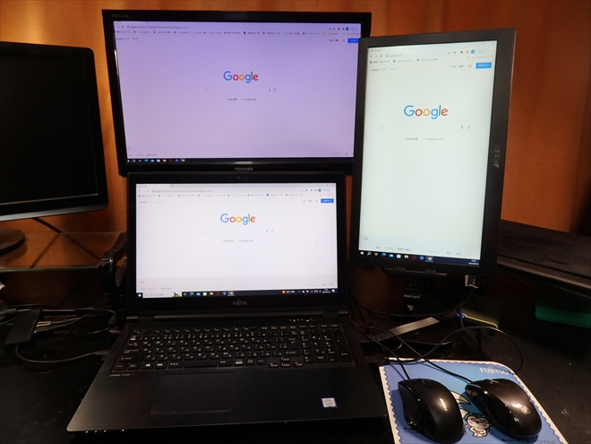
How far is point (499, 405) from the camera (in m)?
0.544
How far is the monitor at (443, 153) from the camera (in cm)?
69.0
